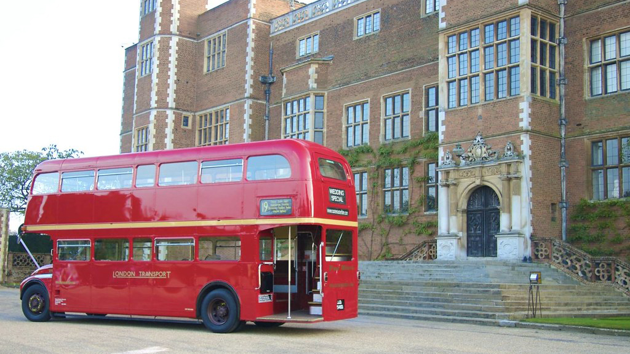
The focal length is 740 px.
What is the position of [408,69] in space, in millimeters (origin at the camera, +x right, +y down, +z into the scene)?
(3436, -3958, 27312)

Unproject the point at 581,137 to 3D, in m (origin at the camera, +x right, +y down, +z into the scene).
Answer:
(7.78, -1.14, 21.66)

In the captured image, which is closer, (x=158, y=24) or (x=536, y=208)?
(x=536, y=208)

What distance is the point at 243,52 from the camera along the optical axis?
1346 inches

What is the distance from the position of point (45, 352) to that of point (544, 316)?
11.1m

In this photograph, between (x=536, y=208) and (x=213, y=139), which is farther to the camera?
(x=213, y=139)

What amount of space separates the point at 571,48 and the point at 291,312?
42.1ft

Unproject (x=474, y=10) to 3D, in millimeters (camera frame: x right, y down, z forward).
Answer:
(4953, -5163, 22984)

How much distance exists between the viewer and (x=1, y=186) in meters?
52.8

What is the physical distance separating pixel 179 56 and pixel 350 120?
11.3 m

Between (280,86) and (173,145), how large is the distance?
21.0 ft

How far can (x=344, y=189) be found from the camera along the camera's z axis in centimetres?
1448

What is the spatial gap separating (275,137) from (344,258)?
18.7 metres

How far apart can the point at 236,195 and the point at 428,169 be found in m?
13.1

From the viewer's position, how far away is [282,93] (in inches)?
1305

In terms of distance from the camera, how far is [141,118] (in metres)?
37.3

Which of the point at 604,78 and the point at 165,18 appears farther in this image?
the point at 165,18

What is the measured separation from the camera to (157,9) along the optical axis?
3681 cm

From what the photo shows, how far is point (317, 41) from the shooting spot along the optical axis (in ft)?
104

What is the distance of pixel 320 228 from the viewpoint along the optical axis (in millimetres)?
14070

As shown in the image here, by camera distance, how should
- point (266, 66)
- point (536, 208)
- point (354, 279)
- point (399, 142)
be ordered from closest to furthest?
point (354, 279), point (536, 208), point (399, 142), point (266, 66)

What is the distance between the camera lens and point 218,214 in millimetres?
14383

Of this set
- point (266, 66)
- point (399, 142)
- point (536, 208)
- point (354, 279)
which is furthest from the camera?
point (266, 66)
